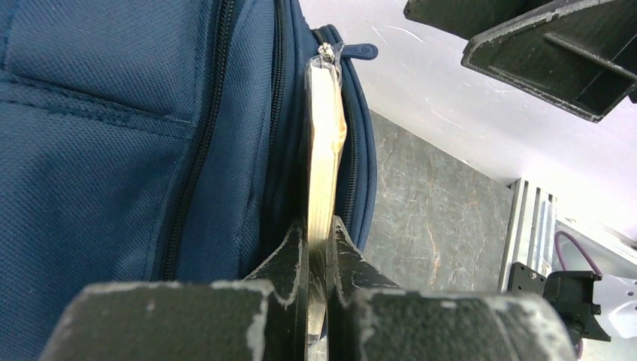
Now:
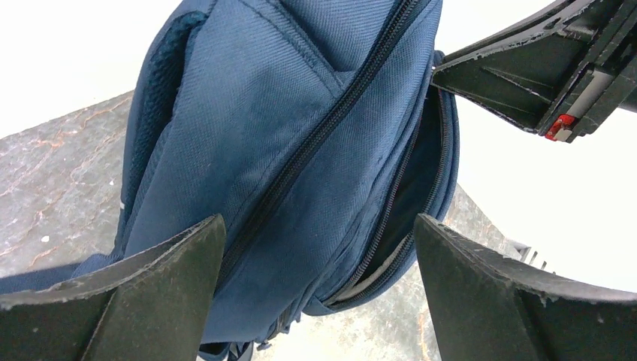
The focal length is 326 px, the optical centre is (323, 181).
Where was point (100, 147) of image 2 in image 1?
hidden
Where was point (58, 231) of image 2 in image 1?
hidden
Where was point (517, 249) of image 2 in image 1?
[507, 185]
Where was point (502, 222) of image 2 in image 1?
[483, 165]
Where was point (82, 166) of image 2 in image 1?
hidden
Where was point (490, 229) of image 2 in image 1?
[474, 175]
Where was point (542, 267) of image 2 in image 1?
[537, 194]
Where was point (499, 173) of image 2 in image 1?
[463, 118]
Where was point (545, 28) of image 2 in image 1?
out of view
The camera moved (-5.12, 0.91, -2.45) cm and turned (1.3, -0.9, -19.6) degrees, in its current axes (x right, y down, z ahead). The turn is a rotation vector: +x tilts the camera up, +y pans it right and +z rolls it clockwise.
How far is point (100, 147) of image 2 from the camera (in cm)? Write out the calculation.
Match in image 1: hidden, so can't triangulate
Depth by eye ≈ 46.1 cm
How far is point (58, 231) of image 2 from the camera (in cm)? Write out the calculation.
Match in image 1: hidden, so can't triangulate
Depth by eye ≈ 40.3 cm
